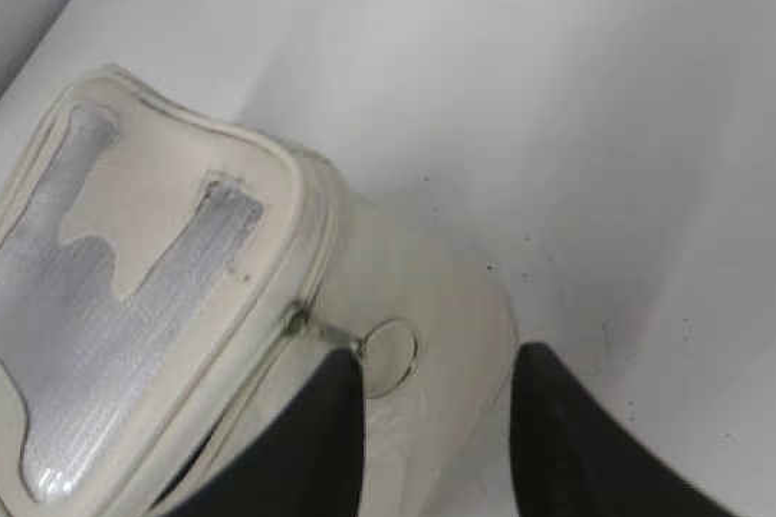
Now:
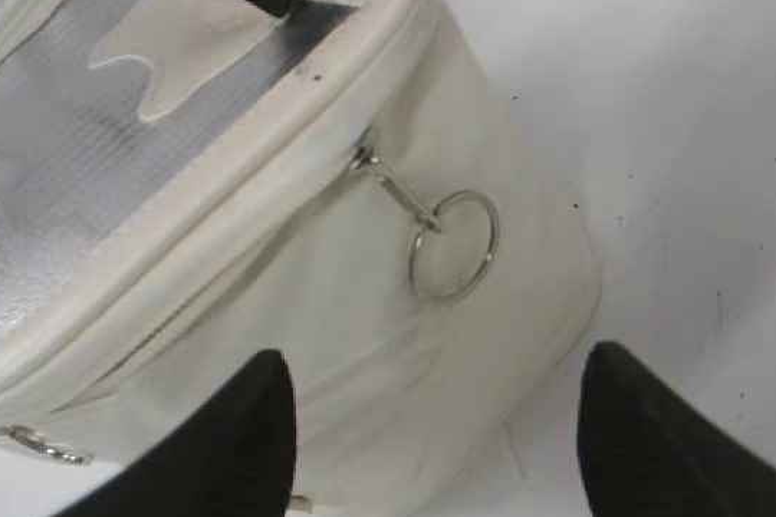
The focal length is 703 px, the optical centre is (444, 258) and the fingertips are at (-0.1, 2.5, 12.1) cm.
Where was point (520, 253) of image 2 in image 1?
[447, 336]
